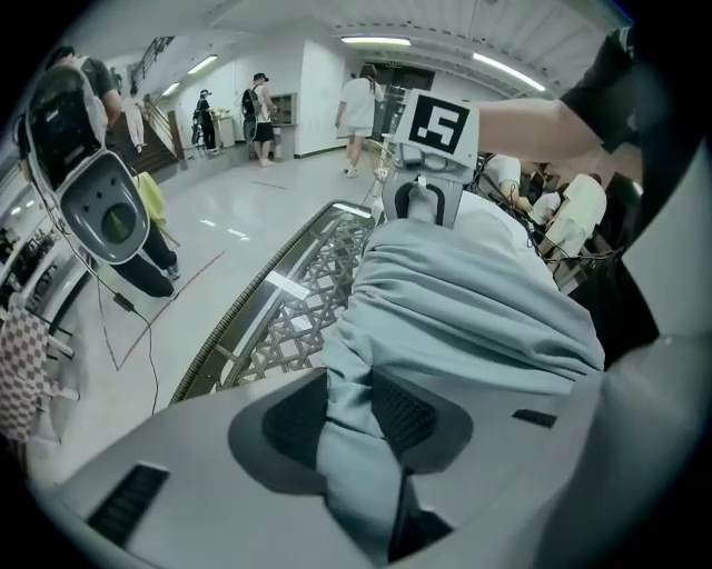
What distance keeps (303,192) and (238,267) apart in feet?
4.291

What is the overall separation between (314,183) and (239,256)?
60.88 inches

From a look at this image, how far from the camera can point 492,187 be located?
740 millimetres

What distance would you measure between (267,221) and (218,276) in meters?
0.710

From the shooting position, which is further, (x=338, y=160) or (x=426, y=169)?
(x=338, y=160)

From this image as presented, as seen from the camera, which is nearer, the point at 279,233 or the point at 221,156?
the point at 279,233

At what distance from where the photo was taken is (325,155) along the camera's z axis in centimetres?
320.3

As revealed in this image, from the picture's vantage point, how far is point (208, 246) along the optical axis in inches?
45.87

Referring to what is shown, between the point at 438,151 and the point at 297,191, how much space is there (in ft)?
7.145

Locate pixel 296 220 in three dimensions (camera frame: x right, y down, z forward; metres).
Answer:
(-0.537, -0.615, 1.508)

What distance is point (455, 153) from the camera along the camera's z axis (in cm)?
13.1

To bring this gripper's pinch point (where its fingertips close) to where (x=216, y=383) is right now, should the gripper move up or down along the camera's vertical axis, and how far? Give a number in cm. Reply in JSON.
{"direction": "down", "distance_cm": 8.0}

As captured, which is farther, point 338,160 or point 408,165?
point 338,160

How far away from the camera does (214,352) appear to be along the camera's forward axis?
0.184 metres

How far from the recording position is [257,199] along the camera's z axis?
1.691 meters

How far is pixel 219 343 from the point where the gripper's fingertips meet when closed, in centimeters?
21.6

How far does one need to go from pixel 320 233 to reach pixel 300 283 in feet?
0.470

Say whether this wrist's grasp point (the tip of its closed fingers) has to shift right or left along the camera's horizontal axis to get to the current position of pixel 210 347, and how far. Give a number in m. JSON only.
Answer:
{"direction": "left", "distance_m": 0.206}

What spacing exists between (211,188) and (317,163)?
186.7cm

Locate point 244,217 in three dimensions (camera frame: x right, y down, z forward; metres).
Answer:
(-1.091, -0.680, 1.453)

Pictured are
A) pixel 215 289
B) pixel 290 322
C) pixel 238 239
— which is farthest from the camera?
pixel 238 239

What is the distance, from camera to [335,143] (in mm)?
3514

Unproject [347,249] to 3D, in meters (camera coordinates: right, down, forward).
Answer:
(-0.010, -0.074, 0.350)

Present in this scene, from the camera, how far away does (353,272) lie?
1.029 feet

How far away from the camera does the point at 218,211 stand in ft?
4.841

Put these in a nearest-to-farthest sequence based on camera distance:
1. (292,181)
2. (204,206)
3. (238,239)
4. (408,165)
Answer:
(408,165), (238,239), (204,206), (292,181)

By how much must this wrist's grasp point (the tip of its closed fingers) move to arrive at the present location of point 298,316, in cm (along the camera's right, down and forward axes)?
(-9.0, -0.4, 13.8)
